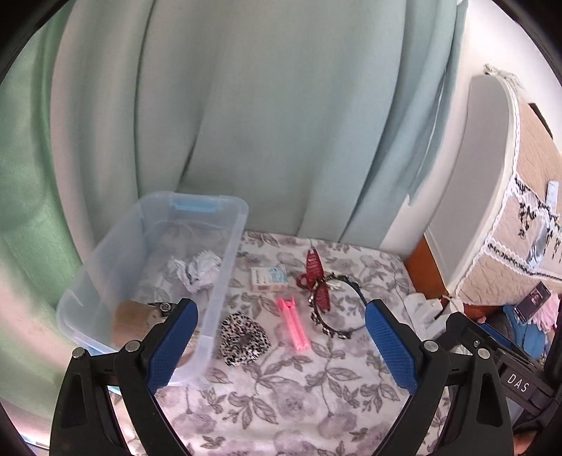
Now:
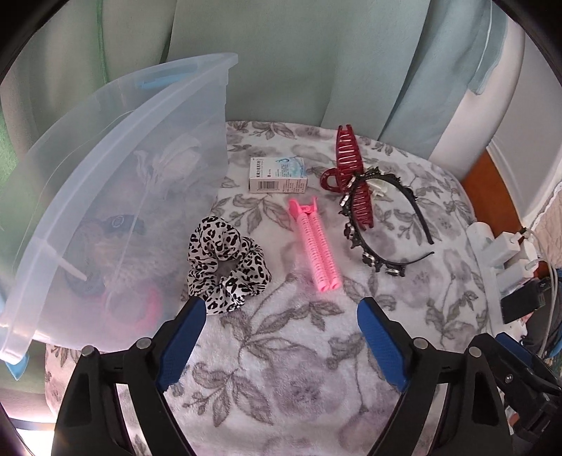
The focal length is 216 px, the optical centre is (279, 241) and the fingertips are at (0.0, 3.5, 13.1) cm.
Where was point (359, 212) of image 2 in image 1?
[321, 302]
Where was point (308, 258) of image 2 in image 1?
[290, 332]
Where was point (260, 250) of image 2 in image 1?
[263, 329]
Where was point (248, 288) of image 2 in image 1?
[259, 350]
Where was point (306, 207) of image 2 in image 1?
[288, 303]
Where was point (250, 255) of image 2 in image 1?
[259, 332]
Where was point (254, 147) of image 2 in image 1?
[250, 254]
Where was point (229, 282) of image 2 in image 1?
[250, 347]
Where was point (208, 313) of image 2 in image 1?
[236, 364]
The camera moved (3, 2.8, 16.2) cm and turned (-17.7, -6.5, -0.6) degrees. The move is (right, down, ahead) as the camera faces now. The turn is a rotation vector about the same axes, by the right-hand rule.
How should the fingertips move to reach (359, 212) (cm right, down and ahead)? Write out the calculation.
Same point in image 1: (321, 302)
Lens distortion: too large to triangulate
Estimated depth ≈ 23.8 cm
Right of the camera ≈ 9.3 cm
Down from the camera ≈ -3.4 cm
From the fingertips = (right, down, depth) - fingertips = (9.3, -3.4, 23.8) - (0.0, 3.5, 13.1) = (9.3, -6.9, 10.7) cm
Between the fingers? no
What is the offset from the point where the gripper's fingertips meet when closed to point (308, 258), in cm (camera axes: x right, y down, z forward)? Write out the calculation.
Same point in image 1: (290, 332)
Lens distortion: small
Without the rotation = (290, 332) rotated by (17.7, 6.5, 0.6) degrees = (313, 261)
Shift in x = 313 - 308 = 5 px, too small to triangulate
Estimated depth ≈ 21.7 cm
Right of the camera = (x - centre x) * depth / focal length = (308 - 279) * 21.7 / 216 = 2.9 cm
Down from the camera = (y - centre y) * depth / focal length = (258 - 241) * 21.7 / 216 = 1.7 cm
From the fingertips = (right, down, depth) - fingertips = (2.9, 1.7, 21.7) - (0.0, 3.5, 13.1) = (2.9, -1.8, 8.6) cm
Between the fingers? no
